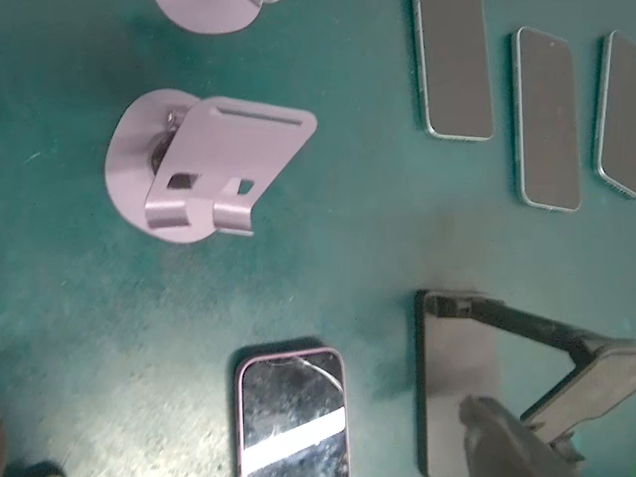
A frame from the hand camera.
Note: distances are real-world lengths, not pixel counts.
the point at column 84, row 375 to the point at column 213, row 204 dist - 109 mm
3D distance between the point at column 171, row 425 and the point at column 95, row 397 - 45 mm
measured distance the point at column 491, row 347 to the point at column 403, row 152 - 147 mm
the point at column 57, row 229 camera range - 254 mm
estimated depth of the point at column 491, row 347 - 414 mm
